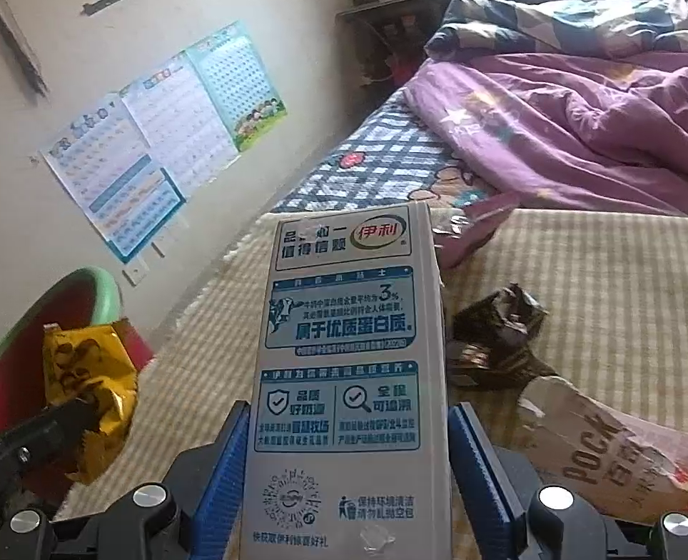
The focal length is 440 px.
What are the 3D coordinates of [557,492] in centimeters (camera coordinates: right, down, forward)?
(4.2, 4.1, 7.1)

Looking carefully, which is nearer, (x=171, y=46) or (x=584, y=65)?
(x=584, y=65)

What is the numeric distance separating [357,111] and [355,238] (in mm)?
2796

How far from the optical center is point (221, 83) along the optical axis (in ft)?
6.130

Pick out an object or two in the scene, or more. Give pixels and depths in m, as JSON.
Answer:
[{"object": "crumpled dark wrapper", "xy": [497, 338], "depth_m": 0.210}, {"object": "torn pink Pocky box", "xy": [621, 460], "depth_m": 0.139}, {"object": "table", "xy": [671, 324], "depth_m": 0.204}]

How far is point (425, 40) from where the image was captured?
251.0 centimetres

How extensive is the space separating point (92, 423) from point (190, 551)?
0.370 feet

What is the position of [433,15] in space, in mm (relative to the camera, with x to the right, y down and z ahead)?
(550, -1669, 2356)

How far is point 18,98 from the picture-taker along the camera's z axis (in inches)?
44.79

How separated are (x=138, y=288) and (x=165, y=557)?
180.3 centimetres

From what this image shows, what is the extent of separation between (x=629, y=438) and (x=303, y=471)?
135mm

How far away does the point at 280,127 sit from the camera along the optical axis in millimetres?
2207

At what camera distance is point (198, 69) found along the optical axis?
175.1 cm

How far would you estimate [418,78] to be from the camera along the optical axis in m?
1.460

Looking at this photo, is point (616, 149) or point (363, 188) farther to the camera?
point (363, 188)

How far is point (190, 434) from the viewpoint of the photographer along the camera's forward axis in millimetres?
277

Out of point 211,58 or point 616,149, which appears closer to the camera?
point 616,149

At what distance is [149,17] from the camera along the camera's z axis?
1.491 m
